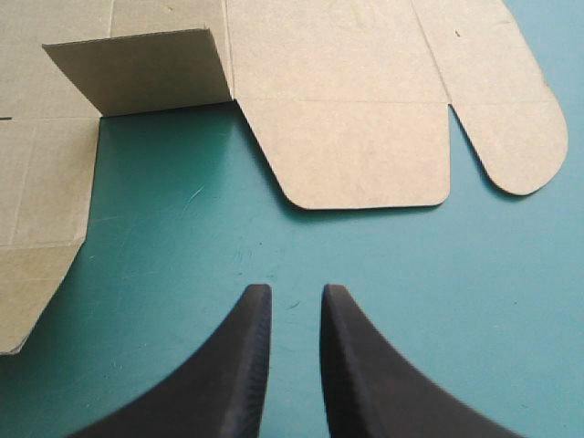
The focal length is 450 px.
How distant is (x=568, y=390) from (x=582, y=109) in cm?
24.6

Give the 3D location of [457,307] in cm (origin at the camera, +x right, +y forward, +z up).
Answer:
(10.7, 29.1, -7.1)

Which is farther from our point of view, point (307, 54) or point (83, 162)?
point (307, 54)

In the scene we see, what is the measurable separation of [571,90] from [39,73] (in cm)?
45.2

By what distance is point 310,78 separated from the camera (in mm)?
382

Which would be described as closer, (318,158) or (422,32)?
(318,158)

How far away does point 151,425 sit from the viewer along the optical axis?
0.060 m

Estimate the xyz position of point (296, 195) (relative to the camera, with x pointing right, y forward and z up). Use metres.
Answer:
(0.004, 0.317, 0.001)

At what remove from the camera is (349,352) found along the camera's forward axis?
0.279 ft

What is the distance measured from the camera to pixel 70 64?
0.276m

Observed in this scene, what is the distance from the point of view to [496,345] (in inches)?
11.06

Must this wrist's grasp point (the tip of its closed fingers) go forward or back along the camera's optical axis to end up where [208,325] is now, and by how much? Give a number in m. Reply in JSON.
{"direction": "forward", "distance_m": 0.148}

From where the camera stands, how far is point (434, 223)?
0.322 metres

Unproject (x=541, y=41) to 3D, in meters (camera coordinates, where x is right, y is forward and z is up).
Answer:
(0.242, 0.439, 0.151)

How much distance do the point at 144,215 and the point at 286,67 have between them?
17.6cm

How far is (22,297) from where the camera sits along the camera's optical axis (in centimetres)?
23.2

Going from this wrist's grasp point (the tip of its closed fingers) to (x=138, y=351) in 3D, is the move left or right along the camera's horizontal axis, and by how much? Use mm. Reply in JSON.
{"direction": "left", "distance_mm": 88}

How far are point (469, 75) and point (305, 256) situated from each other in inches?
9.25

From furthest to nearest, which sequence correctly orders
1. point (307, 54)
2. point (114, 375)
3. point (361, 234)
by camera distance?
point (307, 54), point (361, 234), point (114, 375)

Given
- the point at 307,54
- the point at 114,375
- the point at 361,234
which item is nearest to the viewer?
the point at 114,375

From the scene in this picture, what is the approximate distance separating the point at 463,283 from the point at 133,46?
25.5 centimetres

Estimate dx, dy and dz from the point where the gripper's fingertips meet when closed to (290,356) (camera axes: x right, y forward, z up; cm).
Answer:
(-0.2, 14.4, -6.1)

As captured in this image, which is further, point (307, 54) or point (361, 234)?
point (307, 54)

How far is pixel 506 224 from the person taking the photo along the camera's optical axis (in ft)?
1.074

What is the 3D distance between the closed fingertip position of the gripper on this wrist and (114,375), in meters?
0.175

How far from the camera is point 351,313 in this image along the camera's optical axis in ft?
0.333

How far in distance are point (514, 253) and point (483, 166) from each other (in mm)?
73
